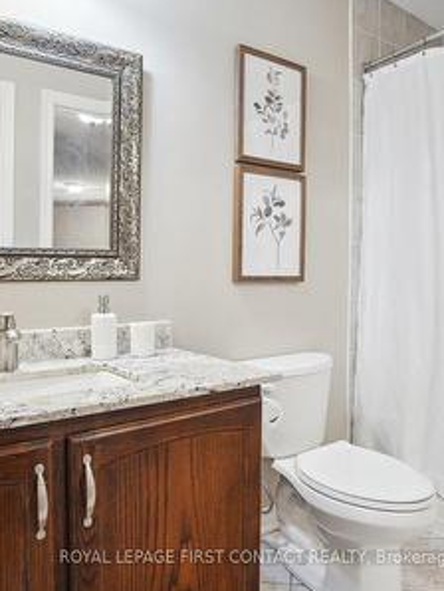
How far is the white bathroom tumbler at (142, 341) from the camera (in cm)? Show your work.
Endpoints: (142, 321), (142, 356)
Actual size: about 10.8 cm
Apparent size = 356 - 321 = 35 px
Focal length: about 510 px
Distance = focal length * actual size / apparent size = 510 * 10.8 / 35 = 157.4 cm
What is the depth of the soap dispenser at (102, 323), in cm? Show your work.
Endpoints: (104, 294), (103, 359)
Actual size: about 18.8 cm
Apparent size = sqrt((104 - 103)^2 + (359 - 294)^2) = 65 px
Distance = focal length * actual size / apparent size = 510 * 18.8 / 65 = 147.5 cm
